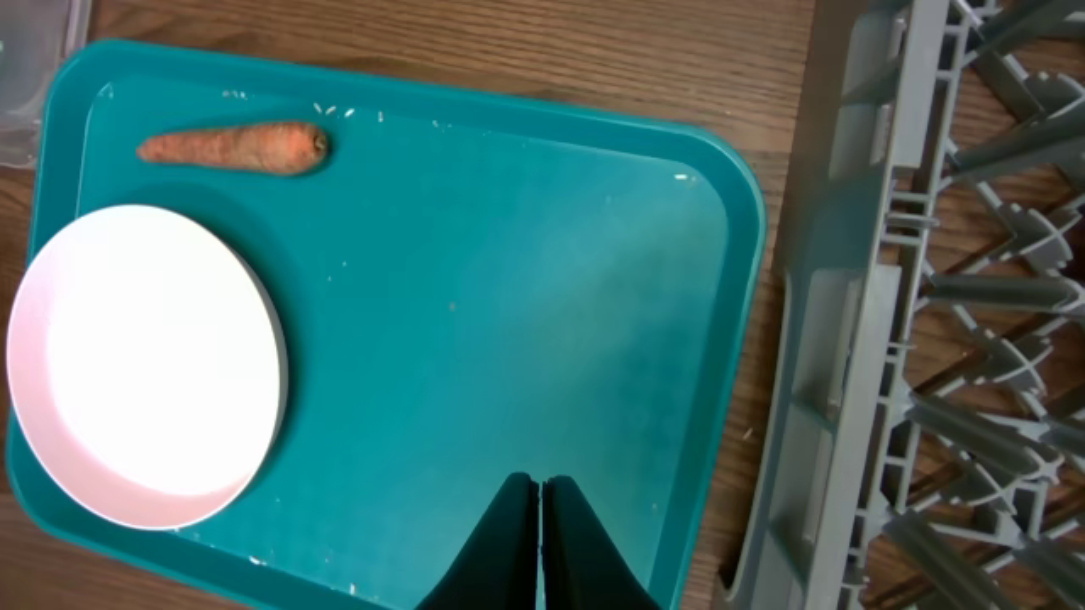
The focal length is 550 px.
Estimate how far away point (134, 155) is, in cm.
32.8
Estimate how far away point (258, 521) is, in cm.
32.4
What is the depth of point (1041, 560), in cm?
22.6
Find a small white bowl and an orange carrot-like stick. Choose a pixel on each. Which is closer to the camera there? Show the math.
Small white bowl: pixel (148, 349), depth ≈ 32.8 cm
Orange carrot-like stick: pixel (280, 149), depth ≈ 28.0 cm
Compare the depths: 28.0 < 32.8
Closer: orange carrot-like stick
